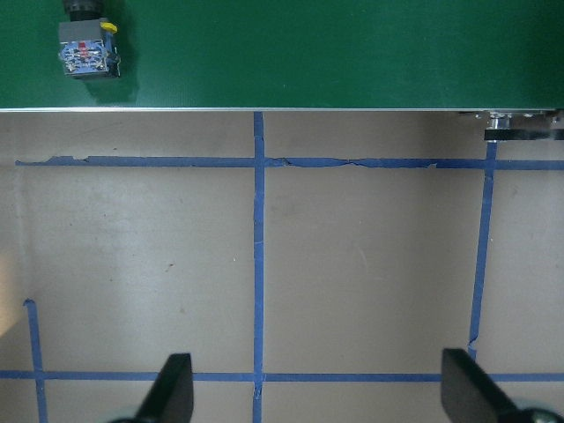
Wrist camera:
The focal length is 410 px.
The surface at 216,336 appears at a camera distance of 45.2 centimeters.
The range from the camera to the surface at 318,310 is 44.8 centimeters.
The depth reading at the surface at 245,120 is 41.3 centimeters.
